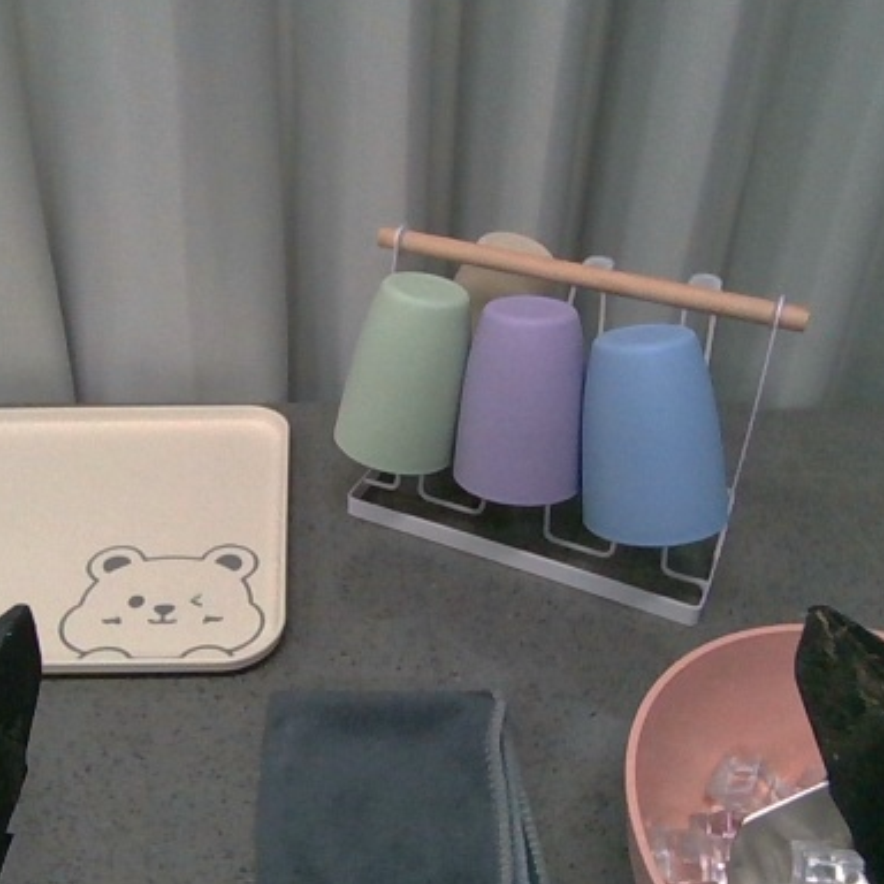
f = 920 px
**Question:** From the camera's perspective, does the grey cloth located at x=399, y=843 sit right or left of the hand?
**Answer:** right

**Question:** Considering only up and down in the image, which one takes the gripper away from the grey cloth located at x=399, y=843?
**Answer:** up

